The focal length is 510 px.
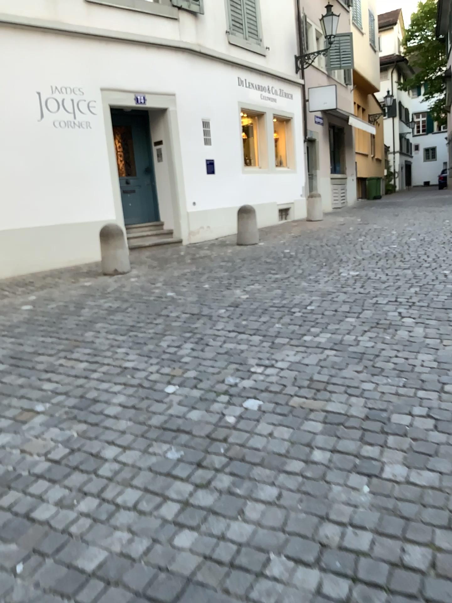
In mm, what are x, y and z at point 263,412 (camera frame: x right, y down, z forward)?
(209, 632, 2723)

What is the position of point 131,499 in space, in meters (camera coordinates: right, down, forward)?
(-0.38, 0.84, 2.08)

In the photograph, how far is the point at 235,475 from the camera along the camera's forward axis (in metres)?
2.19

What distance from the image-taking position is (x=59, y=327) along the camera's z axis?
451cm

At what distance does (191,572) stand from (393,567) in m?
0.66

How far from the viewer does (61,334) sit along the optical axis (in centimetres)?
431

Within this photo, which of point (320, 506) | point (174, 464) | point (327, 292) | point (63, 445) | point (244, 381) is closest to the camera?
point (320, 506)

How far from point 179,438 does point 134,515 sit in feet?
1.90

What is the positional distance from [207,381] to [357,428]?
103 cm

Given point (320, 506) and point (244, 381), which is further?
point (244, 381)

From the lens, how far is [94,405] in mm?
2951

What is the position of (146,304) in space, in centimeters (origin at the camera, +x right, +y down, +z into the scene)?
(-78, 9, 496)

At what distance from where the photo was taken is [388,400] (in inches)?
108

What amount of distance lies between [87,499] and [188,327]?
2.19m

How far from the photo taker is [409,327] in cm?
386

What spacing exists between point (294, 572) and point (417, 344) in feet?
7.41

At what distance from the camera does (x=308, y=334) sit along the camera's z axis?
386 centimetres

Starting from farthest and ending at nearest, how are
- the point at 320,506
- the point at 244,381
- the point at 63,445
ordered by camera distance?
the point at 244,381 → the point at 63,445 → the point at 320,506

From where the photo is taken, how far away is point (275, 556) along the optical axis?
1.72 metres

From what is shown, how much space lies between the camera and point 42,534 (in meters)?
1.91

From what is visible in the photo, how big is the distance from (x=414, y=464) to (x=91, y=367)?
7.34 feet
